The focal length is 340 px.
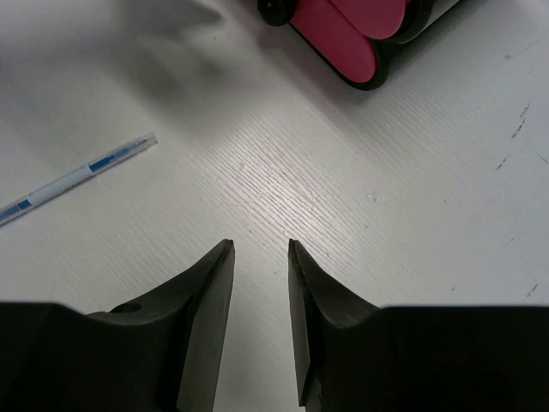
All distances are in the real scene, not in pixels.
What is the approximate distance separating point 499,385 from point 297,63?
0.940 feet

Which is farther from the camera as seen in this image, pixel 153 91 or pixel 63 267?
pixel 153 91

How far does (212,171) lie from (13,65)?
0.180m

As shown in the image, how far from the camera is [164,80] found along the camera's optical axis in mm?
270

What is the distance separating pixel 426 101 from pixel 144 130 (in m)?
0.233

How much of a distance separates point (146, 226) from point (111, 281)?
0.151 feet

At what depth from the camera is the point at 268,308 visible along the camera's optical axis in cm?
24.6

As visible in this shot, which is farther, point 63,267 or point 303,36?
point 303,36

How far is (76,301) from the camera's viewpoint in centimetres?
23.8

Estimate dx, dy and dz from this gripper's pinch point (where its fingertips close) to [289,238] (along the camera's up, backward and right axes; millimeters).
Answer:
(-4, -106, 17)

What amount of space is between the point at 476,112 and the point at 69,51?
34.1cm

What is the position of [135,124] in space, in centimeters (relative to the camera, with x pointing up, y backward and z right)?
(6.8, -26.2, -11.0)

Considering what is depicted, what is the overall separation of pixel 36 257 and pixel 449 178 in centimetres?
32.2

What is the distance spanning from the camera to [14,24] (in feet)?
0.884

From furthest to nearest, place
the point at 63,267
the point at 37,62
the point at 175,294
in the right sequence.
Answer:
1. the point at 37,62
2. the point at 63,267
3. the point at 175,294

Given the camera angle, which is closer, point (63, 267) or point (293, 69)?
point (63, 267)

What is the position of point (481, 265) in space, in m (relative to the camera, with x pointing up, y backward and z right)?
(-0.043, -0.262, 0.163)

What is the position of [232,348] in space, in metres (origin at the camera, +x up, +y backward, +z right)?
(-0.099, -0.240, -0.030)

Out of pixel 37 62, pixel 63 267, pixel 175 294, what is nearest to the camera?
pixel 175 294

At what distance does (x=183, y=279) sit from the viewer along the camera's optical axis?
3.83 inches

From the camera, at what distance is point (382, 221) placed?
0.262m

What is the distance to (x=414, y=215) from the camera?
0.870 ft

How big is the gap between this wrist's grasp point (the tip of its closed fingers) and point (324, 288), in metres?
0.061

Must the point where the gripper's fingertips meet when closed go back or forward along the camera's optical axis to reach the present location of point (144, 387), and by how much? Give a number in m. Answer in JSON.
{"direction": "back", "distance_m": 0.092}

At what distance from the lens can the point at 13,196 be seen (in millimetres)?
247

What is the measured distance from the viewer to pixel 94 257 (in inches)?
9.61

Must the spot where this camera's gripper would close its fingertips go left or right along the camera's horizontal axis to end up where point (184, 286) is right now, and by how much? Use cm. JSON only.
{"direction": "left", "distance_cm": 1.9}
